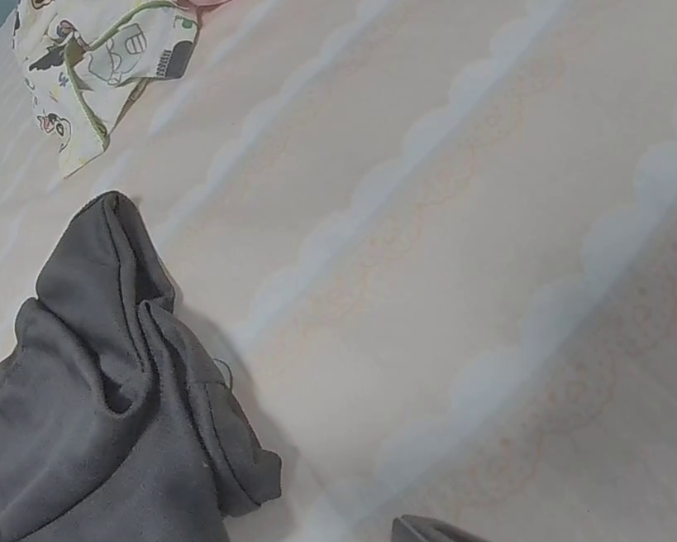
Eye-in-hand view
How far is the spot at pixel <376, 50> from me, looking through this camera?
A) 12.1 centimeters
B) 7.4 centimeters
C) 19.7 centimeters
C
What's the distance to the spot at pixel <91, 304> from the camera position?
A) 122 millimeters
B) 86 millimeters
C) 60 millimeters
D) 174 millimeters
D
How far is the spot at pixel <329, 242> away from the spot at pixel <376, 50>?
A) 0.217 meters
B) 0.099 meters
B
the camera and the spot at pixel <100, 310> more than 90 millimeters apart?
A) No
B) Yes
B
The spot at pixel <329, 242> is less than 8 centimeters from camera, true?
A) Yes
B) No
B
